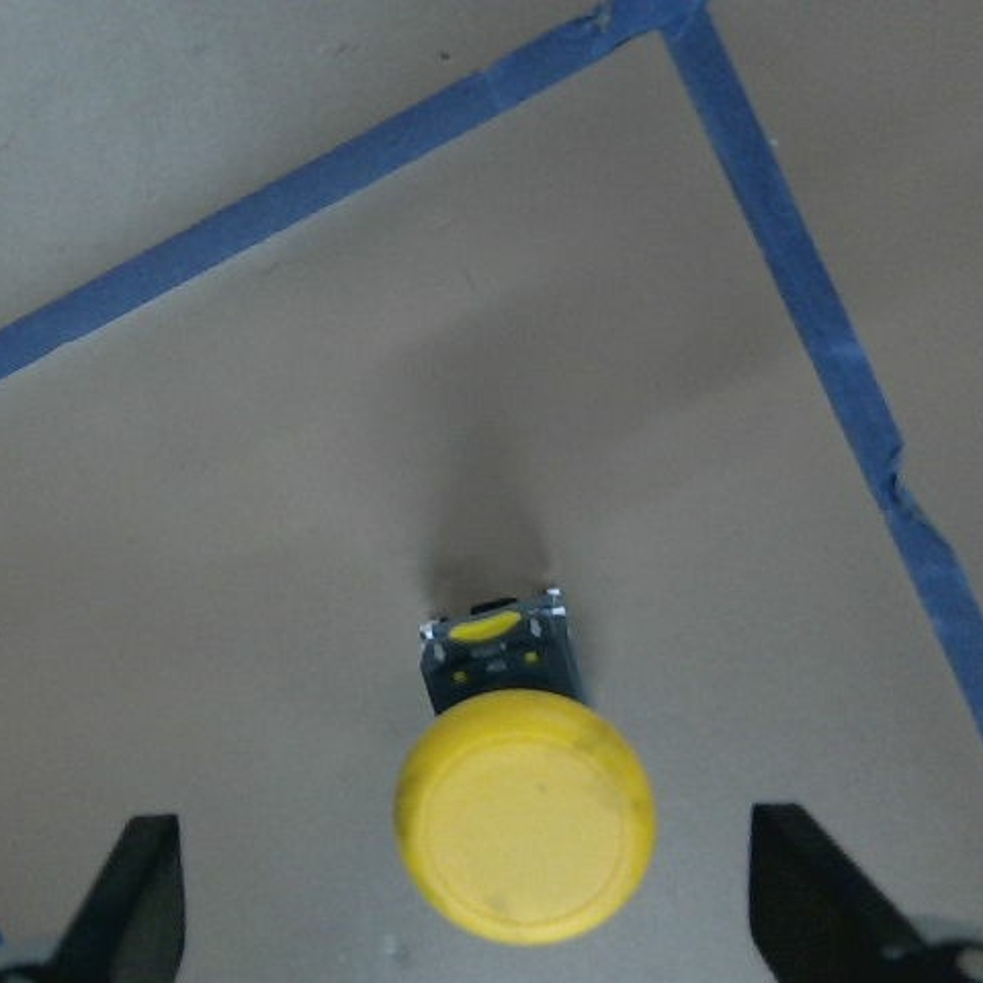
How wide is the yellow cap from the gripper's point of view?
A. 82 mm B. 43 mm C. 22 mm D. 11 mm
B
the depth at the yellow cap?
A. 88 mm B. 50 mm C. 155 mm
C
